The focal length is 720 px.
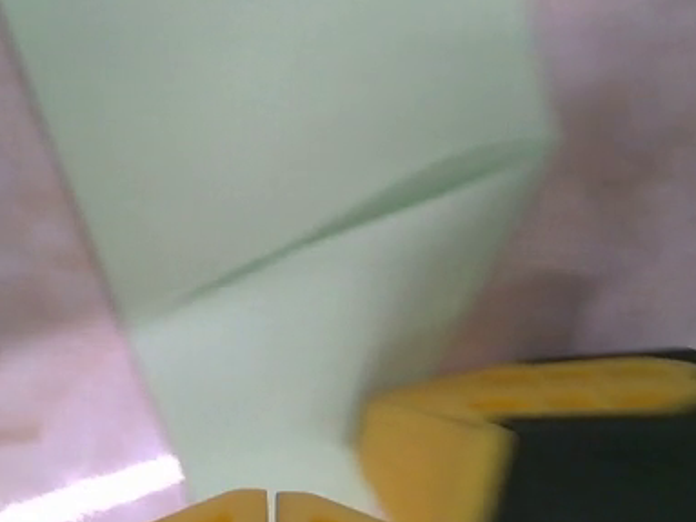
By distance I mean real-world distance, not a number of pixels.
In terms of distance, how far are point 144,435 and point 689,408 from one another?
0.088 meters

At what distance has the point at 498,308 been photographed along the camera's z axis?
16.2 centimetres

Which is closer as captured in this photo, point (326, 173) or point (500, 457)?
point (500, 457)

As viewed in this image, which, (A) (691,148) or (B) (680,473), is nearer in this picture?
(B) (680,473)

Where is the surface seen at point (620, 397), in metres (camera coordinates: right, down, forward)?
(0.042, 0.021, 0.116)

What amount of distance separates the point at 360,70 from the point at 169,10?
0.037 meters

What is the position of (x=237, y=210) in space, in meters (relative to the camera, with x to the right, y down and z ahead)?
(-0.020, -0.009, 0.128)

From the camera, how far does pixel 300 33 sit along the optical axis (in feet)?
0.417

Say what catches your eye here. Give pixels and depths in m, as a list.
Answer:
- folded paper (262, 59): 0.124 m

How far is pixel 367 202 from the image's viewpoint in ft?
0.461

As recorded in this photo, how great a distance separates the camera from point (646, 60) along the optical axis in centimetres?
16.9

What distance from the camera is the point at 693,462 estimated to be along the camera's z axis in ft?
0.339

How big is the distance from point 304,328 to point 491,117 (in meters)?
0.058

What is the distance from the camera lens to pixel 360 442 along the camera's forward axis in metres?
0.149

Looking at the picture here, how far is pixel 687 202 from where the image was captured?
7.30 inches

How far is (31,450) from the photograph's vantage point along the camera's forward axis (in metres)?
0.118

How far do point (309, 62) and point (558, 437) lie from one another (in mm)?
75

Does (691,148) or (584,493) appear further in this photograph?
(691,148)
